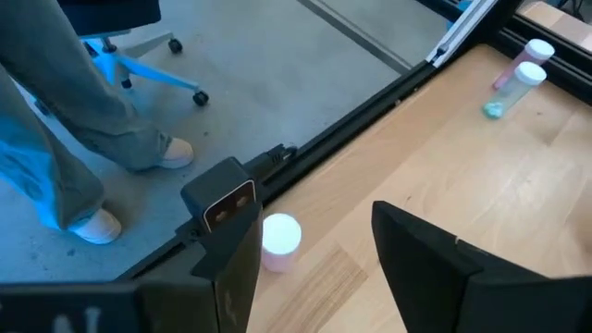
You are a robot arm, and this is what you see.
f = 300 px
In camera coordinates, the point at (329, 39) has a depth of 1716mm.
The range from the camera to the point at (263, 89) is 1456mm.
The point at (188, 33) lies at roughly 1616mm from the camera.
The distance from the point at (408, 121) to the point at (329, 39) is 1544mm.
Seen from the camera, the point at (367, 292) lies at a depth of 232mm.
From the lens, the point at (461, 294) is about 64mm away.
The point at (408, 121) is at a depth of 330mm.
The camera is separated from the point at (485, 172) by 303mm.
